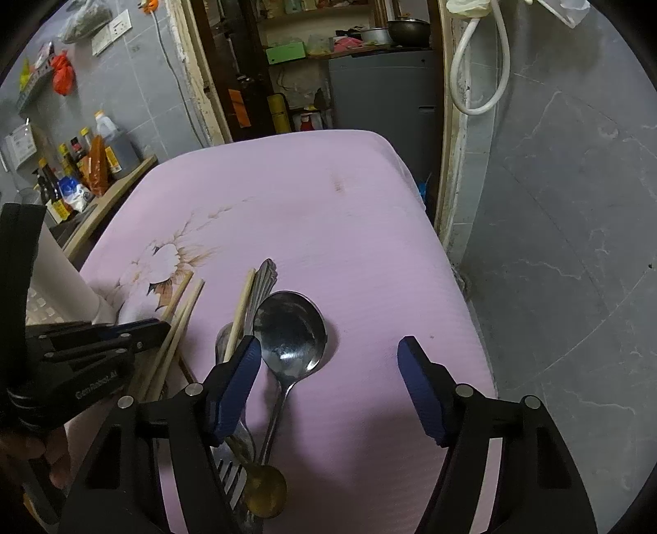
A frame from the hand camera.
[request] Figure out whether the point at (137, 178) or the fork at (230, 473) is nearer the camera.
[reply] the fork at (230, 473)
[request] Which is nearer to us in this shot, the large spoon at (290, 329) or the point at (267, 163)?
[reply] the large spoon at (290, 329)
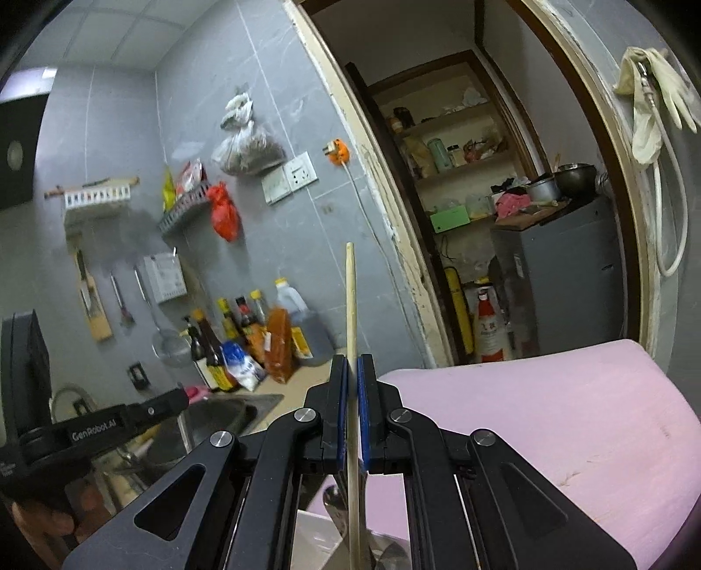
[request] Figure out whether the point at (300, 121) or the point at (575, 358) is nearer the camera.
[reply] the point at (575, 358)
[request] Which is nearer to us in this shot, the point at (430, 88) or the point at (544, 429)?
[reply] the point at (544, 429)
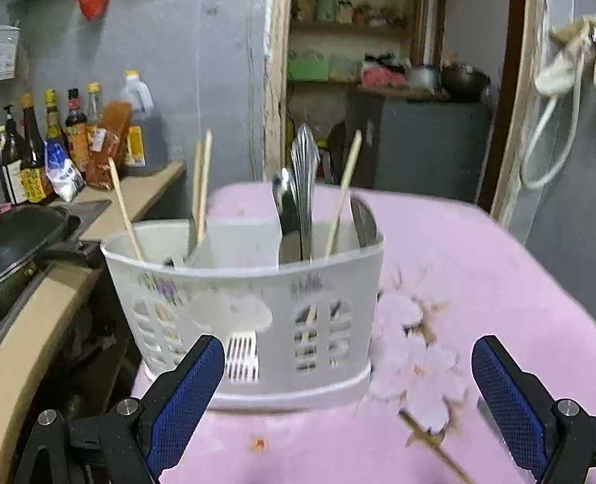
[request] Figure out whether the point at (417, 75) or the caddy at (243, 310) is nearer the camera.
[reply] the caddy at (243, 310)
[request] Which is nearer to us in this shot, the point at (83, 284) or the point at (196, 383)?
[reply] the point at (196, 383)
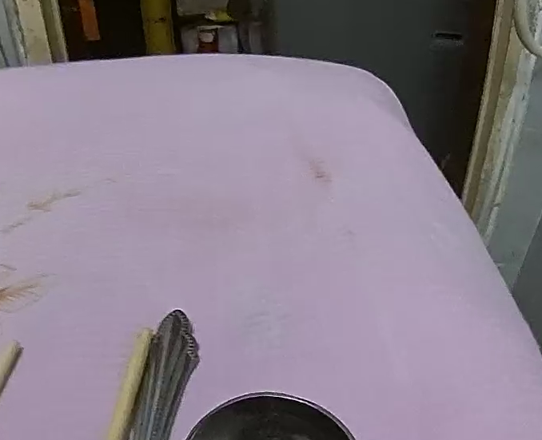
[request] Figure out whether the point at (147, 326) or the point at (364, 375) is nearer the camera.
[reply] the point at (364, 375)
[request] Which is nearer to us in this shot, the point at (408, 109) or the point at (288, 291)?
[reply] the point at (288, 291)
